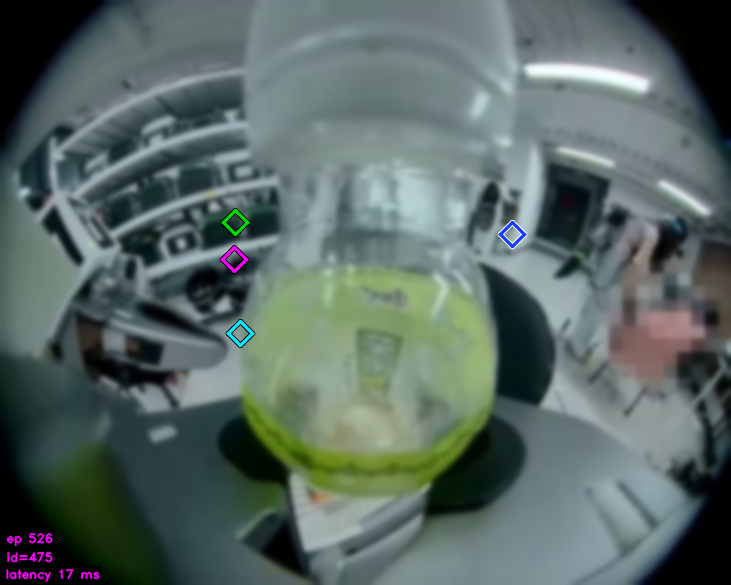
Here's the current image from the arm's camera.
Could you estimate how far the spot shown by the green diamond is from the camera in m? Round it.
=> 1.03 meters
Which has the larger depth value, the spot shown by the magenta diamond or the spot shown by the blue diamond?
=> The spot shown by the blue diamond
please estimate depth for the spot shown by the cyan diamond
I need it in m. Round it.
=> 1.16 meters
